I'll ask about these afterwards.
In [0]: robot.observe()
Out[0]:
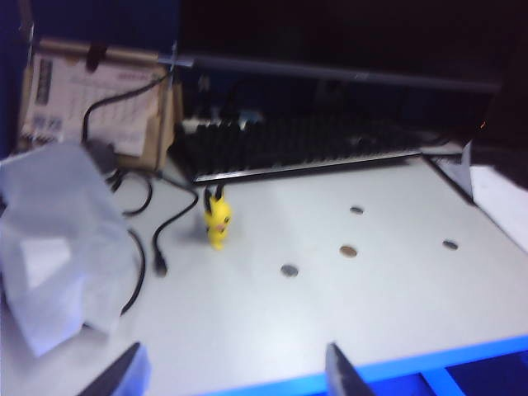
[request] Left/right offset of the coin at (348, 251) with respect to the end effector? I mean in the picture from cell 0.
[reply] 97 millimetres to the right
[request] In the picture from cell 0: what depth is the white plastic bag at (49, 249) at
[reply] 335 millimetres
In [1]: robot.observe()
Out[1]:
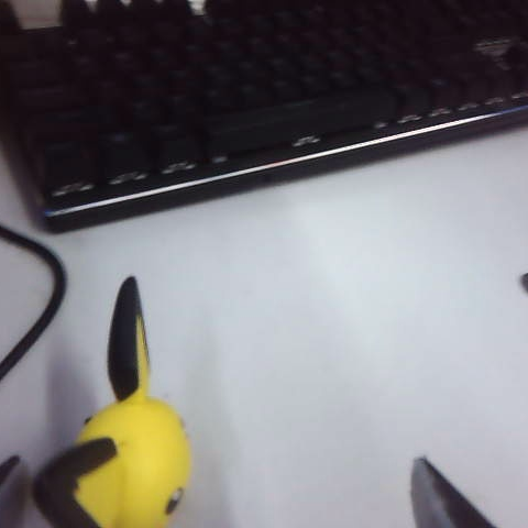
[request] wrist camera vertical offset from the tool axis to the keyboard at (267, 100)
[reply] 31 millimetres up
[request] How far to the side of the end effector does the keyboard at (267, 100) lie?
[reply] 8 millimetres to the right
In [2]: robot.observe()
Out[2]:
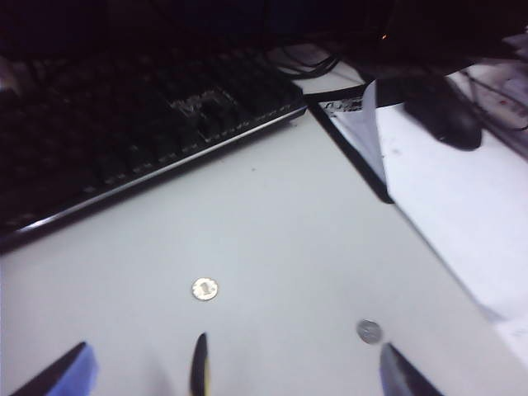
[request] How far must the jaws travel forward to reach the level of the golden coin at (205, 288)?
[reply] 142 millimetres
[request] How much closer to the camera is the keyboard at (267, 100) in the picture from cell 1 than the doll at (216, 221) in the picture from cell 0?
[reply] 143 millimetres
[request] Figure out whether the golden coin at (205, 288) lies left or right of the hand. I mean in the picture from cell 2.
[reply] left
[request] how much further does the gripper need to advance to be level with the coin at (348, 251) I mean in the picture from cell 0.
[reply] 290 millimetres
